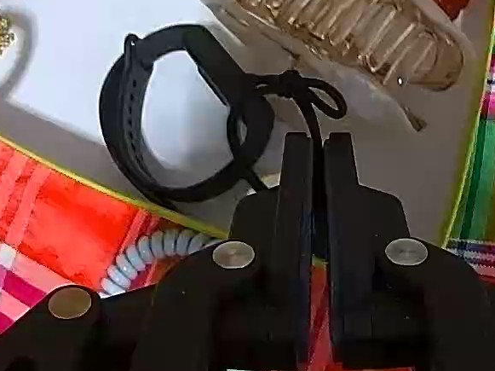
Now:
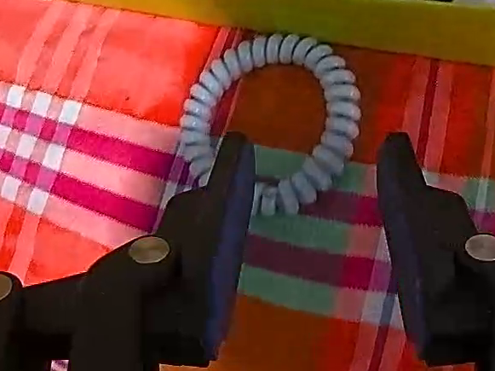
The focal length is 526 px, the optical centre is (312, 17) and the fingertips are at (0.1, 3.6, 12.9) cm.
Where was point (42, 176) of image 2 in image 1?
out of view
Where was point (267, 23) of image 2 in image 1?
[178, 218]
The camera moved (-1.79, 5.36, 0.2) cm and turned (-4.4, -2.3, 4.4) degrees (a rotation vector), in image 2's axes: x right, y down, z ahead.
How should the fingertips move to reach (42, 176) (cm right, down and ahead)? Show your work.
Match in image 1: out of view, so can't triangulate
Depth by eye ≈ 16.0 cm
Right of the camera ≈ -9.4 cm
Down from the camera ≈ 5.5 cm
Offset = (right, down, depth) − fingertips = (-9.4, 5.5, 16.0) − (0.1, 3.6, 12.9) = (-9.5, 1.9, 3.1) cm
Would the fingertips close on that exact spot? no
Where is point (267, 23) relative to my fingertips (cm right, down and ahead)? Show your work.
Match in image 1: (178, 218)
Lens distortion: too large to triangulate
Depth by eye ≈ 15.9 cm
Right of the camera = (x − centre x) × depth / focal length = (267 − 312) × 15.9 / 526 = -1.4 cm
Down from the camera = (y − centre y) × depth / focal length = (23 − 17) × 15.9 / 526 = 0.2 cm
Offset = (right, down, depth) − fingertips = (-1.4, 0.2, 15.9) − (0.1, 3.6, 12.9) = (-1.5, -3.4, 3.0) cm
Would the fingertips close on that exact spot? no
